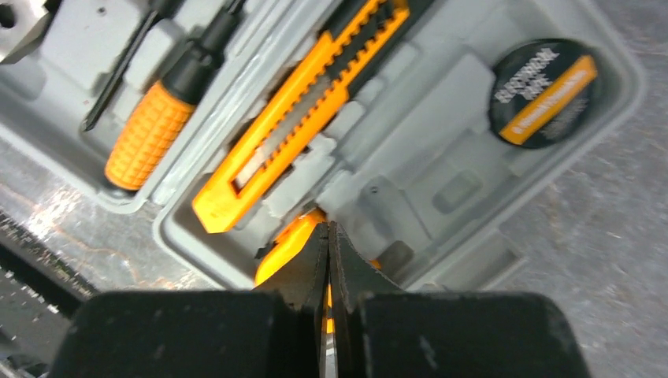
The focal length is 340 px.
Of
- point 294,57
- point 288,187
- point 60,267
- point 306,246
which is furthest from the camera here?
point 60,267

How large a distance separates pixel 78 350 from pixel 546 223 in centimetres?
20.4

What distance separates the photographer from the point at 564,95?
0.453 ft

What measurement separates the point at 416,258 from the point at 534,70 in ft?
0.331

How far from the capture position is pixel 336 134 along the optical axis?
153 millimetres

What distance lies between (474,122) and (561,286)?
121 mm

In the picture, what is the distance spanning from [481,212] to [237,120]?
0.121 meters

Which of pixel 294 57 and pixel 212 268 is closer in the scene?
pixel 294 57

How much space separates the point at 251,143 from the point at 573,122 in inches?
5.40

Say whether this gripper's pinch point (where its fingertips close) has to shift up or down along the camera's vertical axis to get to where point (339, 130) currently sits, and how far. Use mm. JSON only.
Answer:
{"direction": "up", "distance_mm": 44}

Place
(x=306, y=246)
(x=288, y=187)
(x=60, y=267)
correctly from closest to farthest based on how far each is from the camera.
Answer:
(x=306, y=246) → (x=288, y=187) → (x=60, y=267)

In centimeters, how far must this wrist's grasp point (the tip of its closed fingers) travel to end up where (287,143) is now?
4.2

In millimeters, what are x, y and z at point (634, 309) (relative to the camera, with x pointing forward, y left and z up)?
(199, -178, -70)

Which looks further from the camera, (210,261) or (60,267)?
(60,267)

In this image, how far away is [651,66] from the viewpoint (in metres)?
0.150

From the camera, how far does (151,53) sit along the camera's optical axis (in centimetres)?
14.0

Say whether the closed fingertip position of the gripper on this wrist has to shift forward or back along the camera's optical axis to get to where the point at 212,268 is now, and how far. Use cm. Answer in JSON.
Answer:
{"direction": "forward", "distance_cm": 2.7}

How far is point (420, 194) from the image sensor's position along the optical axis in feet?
0.541

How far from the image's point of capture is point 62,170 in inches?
6.14

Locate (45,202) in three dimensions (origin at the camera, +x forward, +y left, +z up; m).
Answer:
(0.191, 0.163, -0.007)

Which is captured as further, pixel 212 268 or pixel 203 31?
pixel 212 268

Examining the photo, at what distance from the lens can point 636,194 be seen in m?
0.173

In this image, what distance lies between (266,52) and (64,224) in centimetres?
16.1

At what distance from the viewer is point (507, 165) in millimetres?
156

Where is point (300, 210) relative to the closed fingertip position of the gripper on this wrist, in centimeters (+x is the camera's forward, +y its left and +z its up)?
(2.1, 1.5, 0.7)

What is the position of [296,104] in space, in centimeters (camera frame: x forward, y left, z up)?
(14.7, 1.5, 3.7)

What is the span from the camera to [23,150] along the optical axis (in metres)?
0.154
